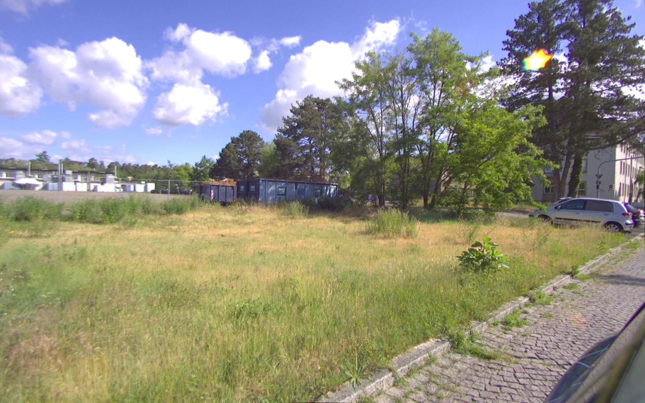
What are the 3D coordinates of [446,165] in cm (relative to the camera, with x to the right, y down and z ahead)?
(647, -157, 1676)

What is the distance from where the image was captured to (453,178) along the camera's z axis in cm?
1749

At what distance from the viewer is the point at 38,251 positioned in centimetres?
683

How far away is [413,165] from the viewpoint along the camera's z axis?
22.6 m

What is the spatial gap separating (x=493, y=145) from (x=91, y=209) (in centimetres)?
1802

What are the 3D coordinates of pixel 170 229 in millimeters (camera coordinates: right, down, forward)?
(-5109, 1049, 11555)

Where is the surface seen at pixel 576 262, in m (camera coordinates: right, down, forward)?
(5.28, 1.27, 6.81)

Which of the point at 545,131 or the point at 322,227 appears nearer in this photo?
the point at 322,227

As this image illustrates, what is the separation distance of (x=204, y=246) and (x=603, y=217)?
52.2 feet

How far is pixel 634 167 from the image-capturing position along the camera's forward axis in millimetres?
60668

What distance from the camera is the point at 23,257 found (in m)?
6.04

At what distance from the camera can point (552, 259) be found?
744 cm

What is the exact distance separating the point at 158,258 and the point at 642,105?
39.0m

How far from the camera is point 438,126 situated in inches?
657

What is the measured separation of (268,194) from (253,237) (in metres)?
9.45

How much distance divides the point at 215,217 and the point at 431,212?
10.3m

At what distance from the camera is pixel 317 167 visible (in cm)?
5703

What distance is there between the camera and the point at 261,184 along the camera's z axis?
1882 centimetres

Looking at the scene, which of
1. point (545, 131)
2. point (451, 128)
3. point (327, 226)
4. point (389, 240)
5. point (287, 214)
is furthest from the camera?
point (545, 131)

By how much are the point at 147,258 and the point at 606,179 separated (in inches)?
2583

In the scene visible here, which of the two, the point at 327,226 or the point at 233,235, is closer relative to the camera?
the point at 233,235

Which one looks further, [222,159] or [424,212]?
[222,159]

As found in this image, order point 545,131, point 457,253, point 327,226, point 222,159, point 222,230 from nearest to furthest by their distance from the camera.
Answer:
1. point 457,253
2. point 222,230
3. point 327,226
4. point 545,131
5. point 222,159
